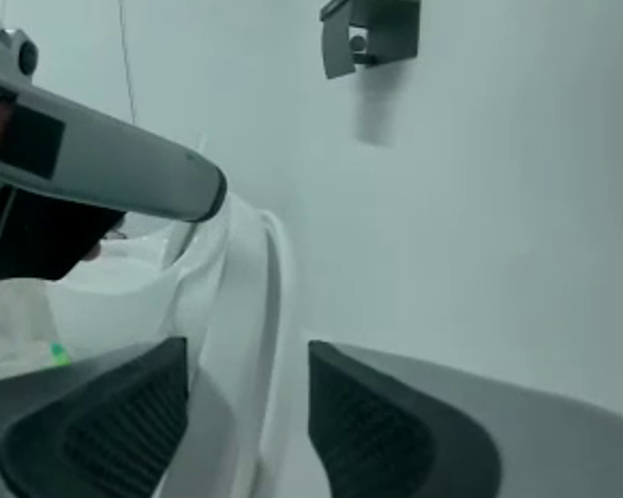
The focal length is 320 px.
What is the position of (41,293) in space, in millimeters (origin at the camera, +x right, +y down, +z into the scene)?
(-1271, 276, 1247)

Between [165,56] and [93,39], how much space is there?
1.262 feet

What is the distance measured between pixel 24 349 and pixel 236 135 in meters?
1.32

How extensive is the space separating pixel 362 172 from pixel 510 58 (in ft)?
1.20

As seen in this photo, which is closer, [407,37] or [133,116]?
[407,37]

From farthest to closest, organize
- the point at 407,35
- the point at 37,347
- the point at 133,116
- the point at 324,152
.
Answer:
the point at 133,116 → the point at 37,347 → the point at 324,152 → the point at 407,35

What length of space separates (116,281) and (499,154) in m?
1.12

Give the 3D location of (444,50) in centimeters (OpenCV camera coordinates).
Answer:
(18.9, -25.5, 37.9)

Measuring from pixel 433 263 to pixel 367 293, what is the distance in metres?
0.20

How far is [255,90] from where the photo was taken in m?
1.42

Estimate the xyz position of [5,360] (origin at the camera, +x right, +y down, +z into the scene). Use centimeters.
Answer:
(-106.6, 46.9, 85.7)

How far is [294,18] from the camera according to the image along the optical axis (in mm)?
1055

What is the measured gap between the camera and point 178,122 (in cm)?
137.8

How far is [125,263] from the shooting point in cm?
107.0

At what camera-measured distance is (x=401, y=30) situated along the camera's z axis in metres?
0.43

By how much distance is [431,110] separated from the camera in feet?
1.38

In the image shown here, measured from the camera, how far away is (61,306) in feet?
2.57

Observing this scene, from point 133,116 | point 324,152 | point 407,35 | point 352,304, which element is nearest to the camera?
point 407,35

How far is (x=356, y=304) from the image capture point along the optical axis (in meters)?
0.66

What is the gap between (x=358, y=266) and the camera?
657 mm

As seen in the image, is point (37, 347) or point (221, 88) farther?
point (221, 88)

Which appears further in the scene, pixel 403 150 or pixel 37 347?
pixel 37 347

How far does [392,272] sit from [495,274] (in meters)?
0.21
